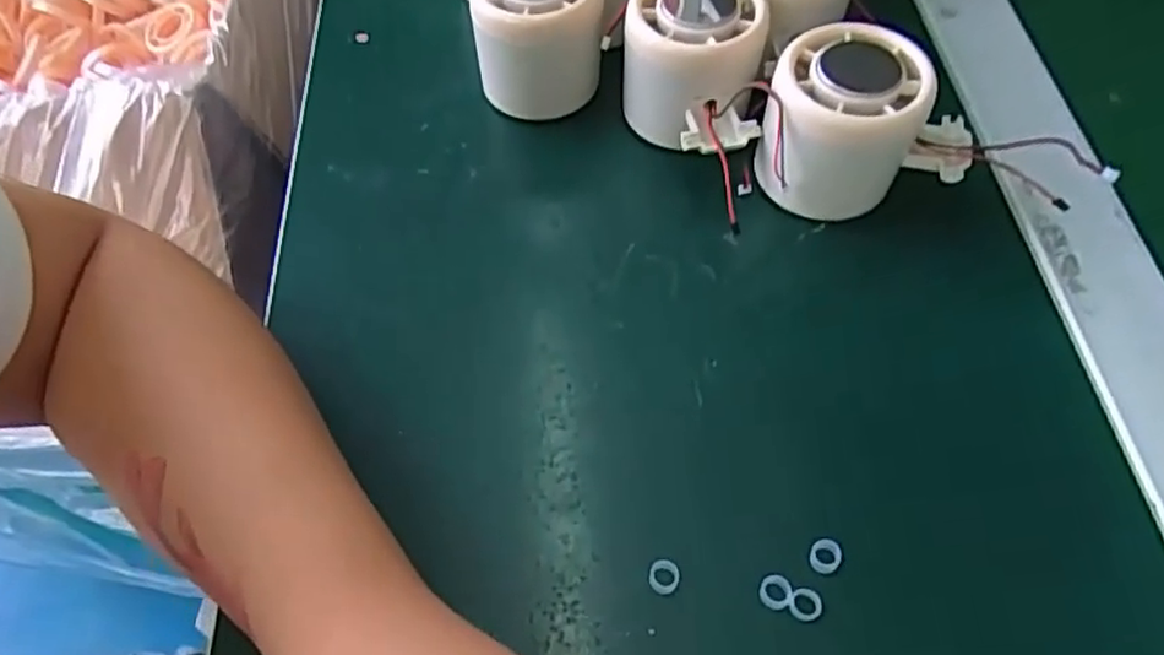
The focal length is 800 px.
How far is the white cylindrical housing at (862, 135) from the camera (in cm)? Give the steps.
Edge pixels: (757, 142), (972, 142)
Physical span ≈ 8.3 cm
Span in the image = 972 - 757 = 215 px
Depth = focal length × physical span / span in the image = 800 × 8.3 / 215 = 30.9 cm
